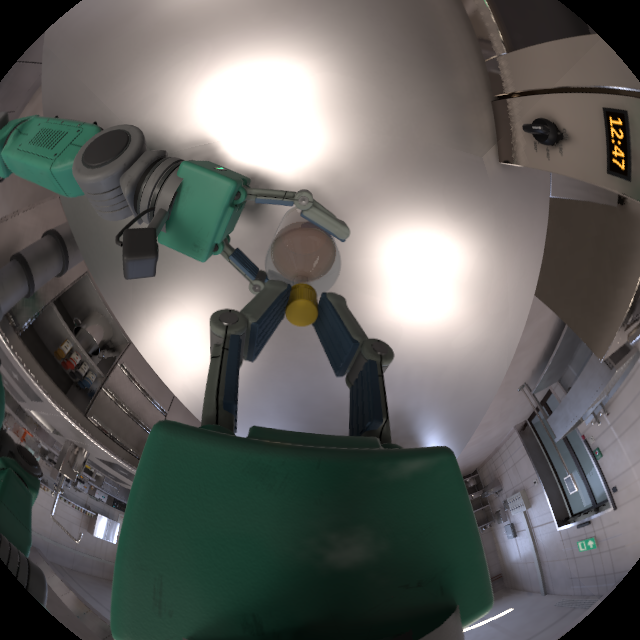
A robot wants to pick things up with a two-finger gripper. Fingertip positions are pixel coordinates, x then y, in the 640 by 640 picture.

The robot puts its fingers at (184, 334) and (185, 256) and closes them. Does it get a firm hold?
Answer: No

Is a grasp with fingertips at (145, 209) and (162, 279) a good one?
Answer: Yes

